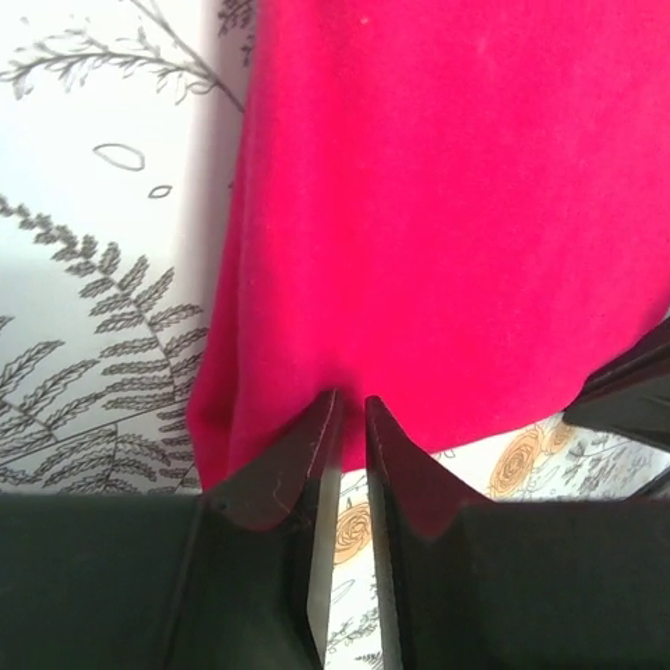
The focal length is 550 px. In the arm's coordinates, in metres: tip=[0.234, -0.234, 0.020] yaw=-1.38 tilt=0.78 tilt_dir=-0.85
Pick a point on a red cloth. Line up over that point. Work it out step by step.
Red cloth: at (478, 182)
Where the gripper would land: (337, 398)
Gap right in the picture ≈ 0.052 m
Gap up in the picture ≈ 0.052 m
Picture right, in the arm's axes = (cos(yaw), sin(yaw)) = (cos(-1.38), sin(-1.38)) = (0.190, -0.982)
Picture up, in the arm's axes = (-sin(yaw), cos(yaw)) = (0.982, 0.190)
Move = gap right × picture right + gap up × picture up = 0.052 × (0.190, -0.982) + 0.052 × (0.982, 0.190) = (0.061, -0.041) m
Target = tip + move = (0.234, -0.234) + (0.061, -0.041) = (0.295, -0.275) m
Length of the move = √(0.061² + (-0.041)²) = 0.073 m
Lined up before the move (within 0.02 m)? 0.073 ≥ 0.02, so no
